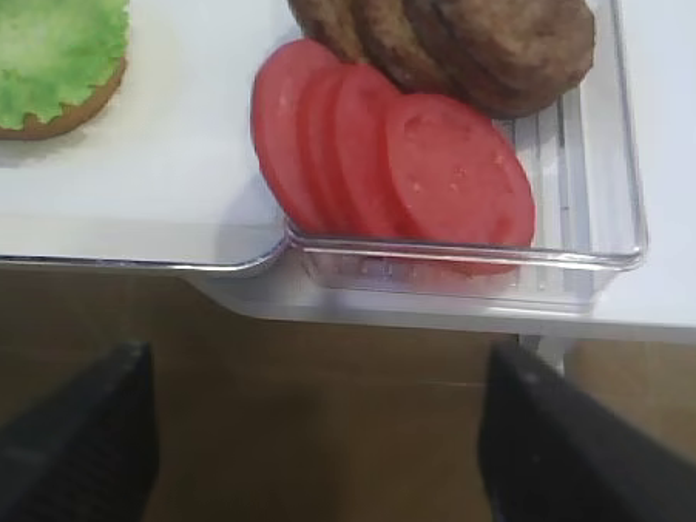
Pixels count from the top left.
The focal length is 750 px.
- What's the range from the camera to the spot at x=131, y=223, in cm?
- 34.2 centimetres
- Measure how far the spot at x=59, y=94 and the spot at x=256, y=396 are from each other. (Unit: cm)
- 85.9 centimetres
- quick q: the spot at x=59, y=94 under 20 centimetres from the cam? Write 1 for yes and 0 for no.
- 0
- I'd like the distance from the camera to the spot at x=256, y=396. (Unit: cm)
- 115.9 centimetres
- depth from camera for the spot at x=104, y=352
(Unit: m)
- 1.199 metres
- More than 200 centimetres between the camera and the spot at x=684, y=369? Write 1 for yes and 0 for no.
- 0
